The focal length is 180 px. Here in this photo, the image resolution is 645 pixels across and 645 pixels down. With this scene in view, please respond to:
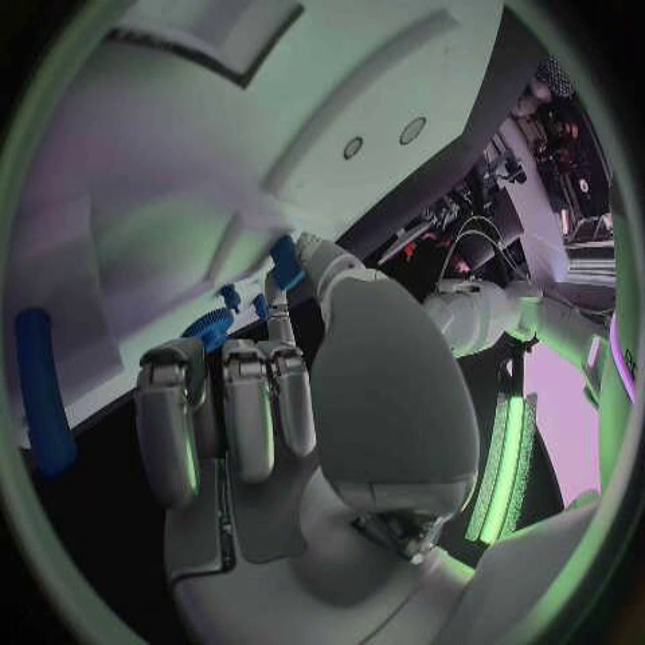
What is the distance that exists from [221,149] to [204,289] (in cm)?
9.5

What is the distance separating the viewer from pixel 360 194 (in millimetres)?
142

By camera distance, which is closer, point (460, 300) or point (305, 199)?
point (305, 199)

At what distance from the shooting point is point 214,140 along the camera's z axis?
1.65 inches

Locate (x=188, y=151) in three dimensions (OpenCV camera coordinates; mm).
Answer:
(-41, -44, 39)

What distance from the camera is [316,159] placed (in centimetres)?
7.6

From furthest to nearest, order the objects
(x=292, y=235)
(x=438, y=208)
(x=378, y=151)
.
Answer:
(x=438, y=208)
(x=292, y=235)
(x=378, y=151)

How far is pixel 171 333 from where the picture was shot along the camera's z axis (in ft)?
0.43

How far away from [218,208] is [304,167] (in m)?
0.04

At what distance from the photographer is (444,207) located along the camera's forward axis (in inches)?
36.13

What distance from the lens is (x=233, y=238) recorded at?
0.296 feet

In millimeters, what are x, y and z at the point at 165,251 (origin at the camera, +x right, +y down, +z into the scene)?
(-71, -26, 65)

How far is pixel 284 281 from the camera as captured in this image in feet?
0.43

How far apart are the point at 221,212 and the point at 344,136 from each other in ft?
0.22

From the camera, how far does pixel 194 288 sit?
0.11 meters

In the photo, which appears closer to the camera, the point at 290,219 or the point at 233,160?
the point at 233,160

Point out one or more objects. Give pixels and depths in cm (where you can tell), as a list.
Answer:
- long blue peg (42, 390)
- gear (207, 321): 15.5 cm

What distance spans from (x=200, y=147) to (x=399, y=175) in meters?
0.18
